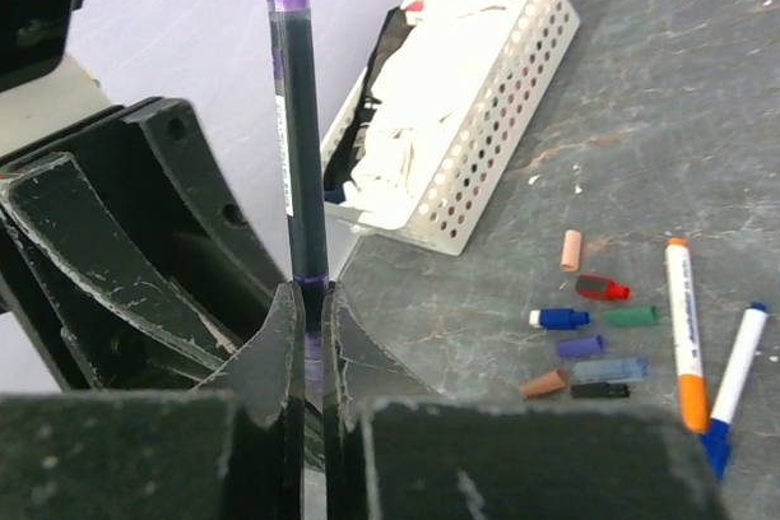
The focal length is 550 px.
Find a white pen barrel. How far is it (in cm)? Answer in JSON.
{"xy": [751, 329], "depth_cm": 30.4}
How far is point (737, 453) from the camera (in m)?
0.290
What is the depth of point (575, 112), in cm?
48.8
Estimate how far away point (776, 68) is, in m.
0.374
